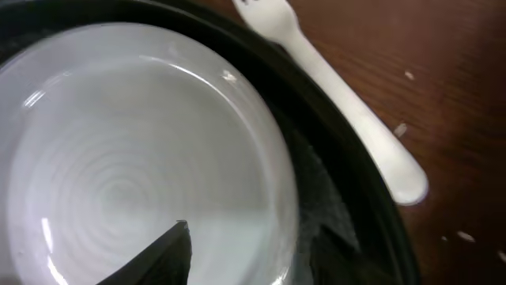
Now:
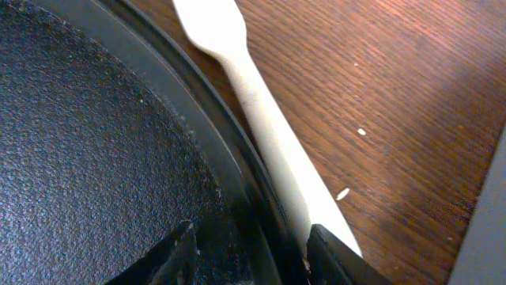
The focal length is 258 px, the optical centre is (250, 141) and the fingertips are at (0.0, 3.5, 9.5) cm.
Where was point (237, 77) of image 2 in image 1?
[293, 49]
